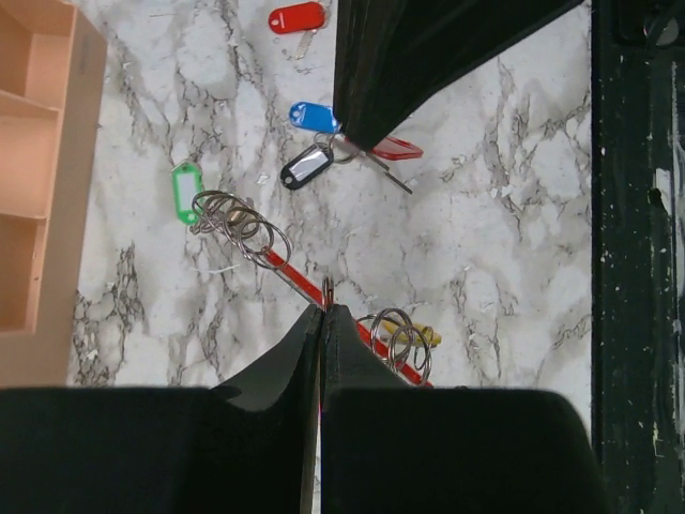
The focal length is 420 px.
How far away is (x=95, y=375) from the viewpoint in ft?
1.066

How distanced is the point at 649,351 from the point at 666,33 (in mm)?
272

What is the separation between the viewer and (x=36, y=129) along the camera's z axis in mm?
316

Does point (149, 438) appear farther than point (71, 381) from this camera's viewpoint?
No

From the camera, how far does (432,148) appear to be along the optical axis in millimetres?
350

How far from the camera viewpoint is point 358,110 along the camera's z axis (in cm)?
12.6

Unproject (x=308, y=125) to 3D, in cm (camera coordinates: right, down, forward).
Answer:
(-3.1, -11.3, 34.5)

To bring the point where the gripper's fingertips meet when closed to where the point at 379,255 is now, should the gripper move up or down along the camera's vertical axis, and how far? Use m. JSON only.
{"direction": "up", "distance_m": 0.024}

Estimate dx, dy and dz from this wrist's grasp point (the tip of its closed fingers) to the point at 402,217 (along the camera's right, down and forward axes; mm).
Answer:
(53, -55, 194)

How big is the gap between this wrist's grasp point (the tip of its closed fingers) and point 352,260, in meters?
0.191

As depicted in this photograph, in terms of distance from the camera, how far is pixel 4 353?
10.27 inches

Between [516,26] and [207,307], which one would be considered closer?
[516,26]

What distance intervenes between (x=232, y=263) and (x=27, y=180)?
0.164 m

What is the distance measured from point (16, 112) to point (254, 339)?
24.5cm

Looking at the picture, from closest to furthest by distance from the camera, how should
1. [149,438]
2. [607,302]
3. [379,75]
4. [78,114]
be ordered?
[149,438]
[379,75]
[78,114]
[607,302]

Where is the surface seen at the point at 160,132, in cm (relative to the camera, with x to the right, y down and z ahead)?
(-15.4, -10.8, 34.4)

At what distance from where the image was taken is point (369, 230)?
34.2 cm

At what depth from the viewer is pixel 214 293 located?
33.3 centimetres

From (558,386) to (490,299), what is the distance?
3.44 inches

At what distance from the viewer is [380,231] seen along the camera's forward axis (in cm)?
34.2

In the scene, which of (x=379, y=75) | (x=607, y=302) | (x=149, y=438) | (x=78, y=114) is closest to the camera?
(x=149, y=438)

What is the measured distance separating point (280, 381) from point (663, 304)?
380 mm

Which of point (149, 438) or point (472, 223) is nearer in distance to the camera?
point (149, 438)

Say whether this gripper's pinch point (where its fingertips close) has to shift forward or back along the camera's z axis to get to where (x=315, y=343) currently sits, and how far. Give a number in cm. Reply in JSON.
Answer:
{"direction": "back", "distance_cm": 4.2}

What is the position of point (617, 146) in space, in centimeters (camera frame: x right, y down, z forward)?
(23.1, -9.9, 35.5)

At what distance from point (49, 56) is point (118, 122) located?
0.081m

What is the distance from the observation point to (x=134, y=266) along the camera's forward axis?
334 millimetres
